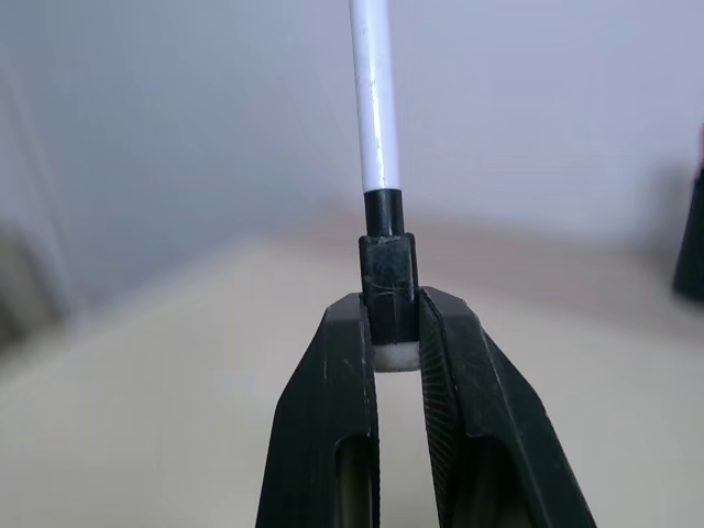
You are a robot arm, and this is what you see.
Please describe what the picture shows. The picture shows a dark gripper holding a slender white object with a black section and a pale tip above a blurred, light-coloured surface.
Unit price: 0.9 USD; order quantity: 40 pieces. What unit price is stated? 0.9 USD
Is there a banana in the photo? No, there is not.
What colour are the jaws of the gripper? The jaws of the gripper are black.
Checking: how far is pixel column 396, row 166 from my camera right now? Roughly 4.0in.
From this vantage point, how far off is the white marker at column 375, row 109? Roughly 3.9in.
